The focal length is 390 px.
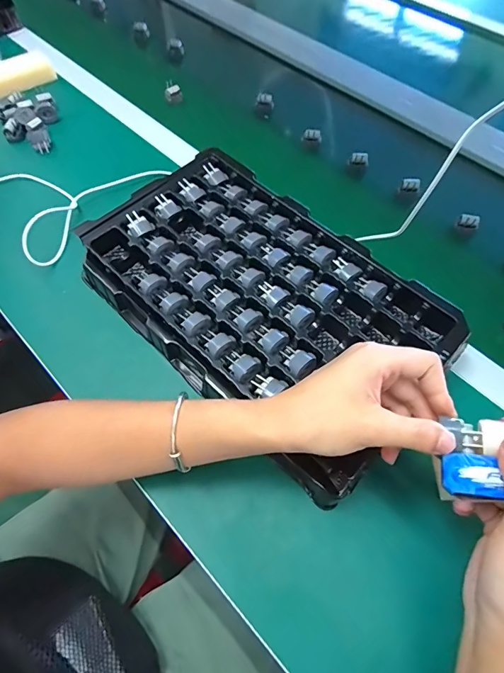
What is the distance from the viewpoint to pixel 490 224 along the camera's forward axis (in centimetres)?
58.7

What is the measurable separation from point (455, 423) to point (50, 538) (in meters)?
0.431

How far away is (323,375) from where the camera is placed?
0.900 feet

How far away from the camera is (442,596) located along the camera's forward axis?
0.296m

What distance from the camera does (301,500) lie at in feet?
1.113

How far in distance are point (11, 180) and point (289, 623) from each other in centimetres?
59.9

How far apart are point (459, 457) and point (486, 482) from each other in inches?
0.78

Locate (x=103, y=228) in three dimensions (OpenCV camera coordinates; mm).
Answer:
(-156, -113, 415)

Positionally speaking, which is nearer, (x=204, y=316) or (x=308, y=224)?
(x=204, y=316)

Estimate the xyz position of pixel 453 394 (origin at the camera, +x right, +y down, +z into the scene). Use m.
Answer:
(0.203, 0.058, 0.398)

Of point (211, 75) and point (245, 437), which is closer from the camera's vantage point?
point (245, 437)

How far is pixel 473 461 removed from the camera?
0.247 meters

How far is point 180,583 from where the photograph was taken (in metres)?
0.463

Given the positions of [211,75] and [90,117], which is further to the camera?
[211,75]

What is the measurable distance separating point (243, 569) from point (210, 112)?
152.9cm

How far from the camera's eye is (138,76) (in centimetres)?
132.0

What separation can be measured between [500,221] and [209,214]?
43.7cm

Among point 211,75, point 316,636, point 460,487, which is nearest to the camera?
point 460,487

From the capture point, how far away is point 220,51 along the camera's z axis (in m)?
1.299

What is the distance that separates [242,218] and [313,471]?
27.3cm

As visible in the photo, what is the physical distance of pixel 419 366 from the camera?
0.868ft

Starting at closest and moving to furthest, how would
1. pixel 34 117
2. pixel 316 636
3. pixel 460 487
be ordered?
pixel 460 487
pixel 316 636
pixel 34 117

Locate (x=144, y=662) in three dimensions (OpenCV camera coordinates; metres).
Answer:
(-0.104, 0.315, 0.381)
